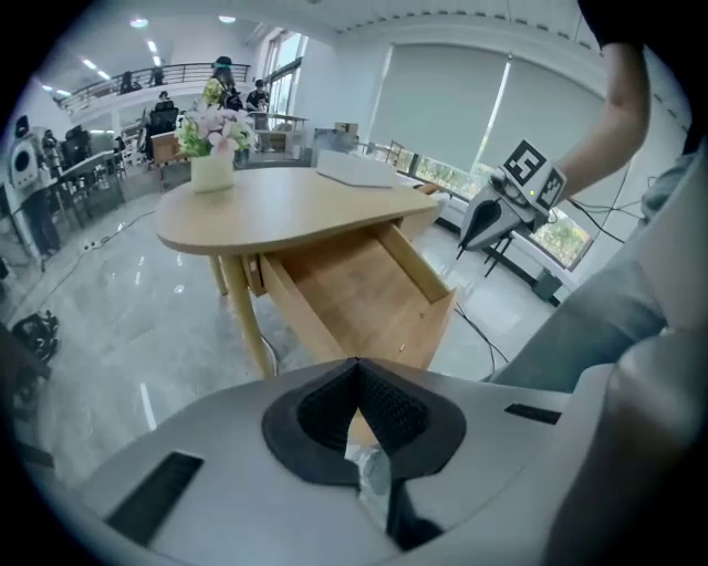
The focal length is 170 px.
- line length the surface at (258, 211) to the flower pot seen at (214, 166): 18.7 centimetres
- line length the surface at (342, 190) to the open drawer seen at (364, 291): 28.8 centimetres
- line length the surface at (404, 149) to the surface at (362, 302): 278.1 centimetres
